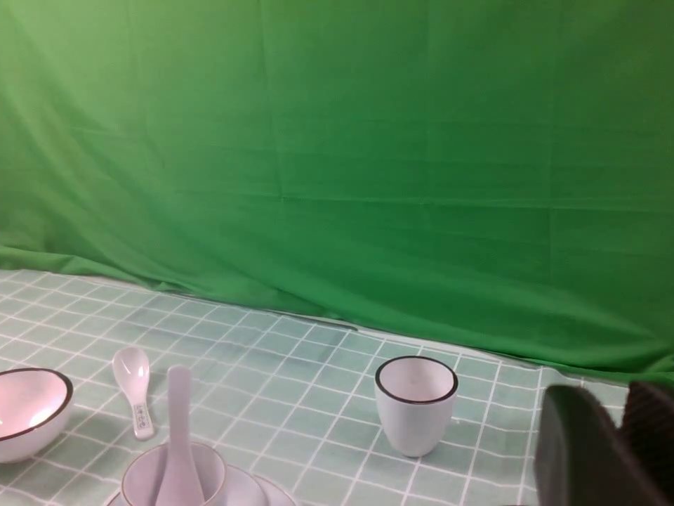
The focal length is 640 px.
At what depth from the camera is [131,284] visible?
0.940m

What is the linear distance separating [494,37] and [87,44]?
1.718 ft

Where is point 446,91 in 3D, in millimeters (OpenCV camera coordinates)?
(118, -172, 679)

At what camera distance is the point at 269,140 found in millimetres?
783

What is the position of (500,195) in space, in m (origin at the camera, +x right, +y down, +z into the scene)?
(0.182, -0.064, 0.699)

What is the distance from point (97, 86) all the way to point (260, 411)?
19.25 inches

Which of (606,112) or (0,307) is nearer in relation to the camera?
(606,112)

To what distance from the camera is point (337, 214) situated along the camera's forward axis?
78.5cm

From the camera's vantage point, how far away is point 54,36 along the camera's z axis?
868 mm

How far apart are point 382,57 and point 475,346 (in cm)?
35.6

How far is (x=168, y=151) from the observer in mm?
850

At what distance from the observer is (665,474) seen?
0.089 m

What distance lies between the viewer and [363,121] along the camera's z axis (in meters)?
0.728

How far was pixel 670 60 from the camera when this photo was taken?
591 mm

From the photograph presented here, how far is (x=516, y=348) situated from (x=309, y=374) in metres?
0.247

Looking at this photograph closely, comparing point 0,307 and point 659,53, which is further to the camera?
point 0,307

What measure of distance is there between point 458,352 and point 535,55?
1.140 feet

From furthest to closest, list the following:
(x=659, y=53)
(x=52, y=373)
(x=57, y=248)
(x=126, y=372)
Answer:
(x=57, y=248) → (x=126, y=372) → (x=52, y=373) → (x=659, y=53)

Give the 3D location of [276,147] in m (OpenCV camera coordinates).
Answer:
(-0.073, -0.128, 0.783)

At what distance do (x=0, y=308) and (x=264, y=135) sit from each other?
43.1cm

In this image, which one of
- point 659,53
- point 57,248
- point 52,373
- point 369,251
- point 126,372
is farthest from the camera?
point 57,248

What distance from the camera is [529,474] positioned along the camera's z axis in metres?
0.577

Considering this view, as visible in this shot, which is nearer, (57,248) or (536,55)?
(536,55)
